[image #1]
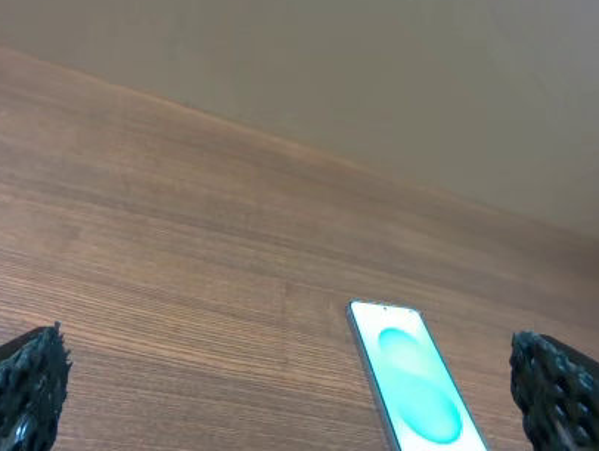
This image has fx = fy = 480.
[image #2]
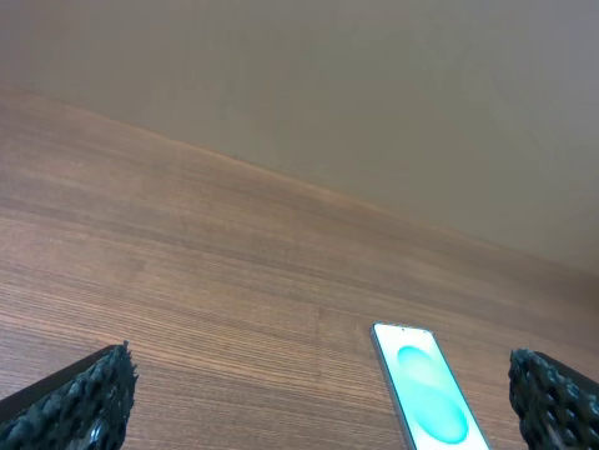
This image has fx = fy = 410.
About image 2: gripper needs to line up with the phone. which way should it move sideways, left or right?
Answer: Right
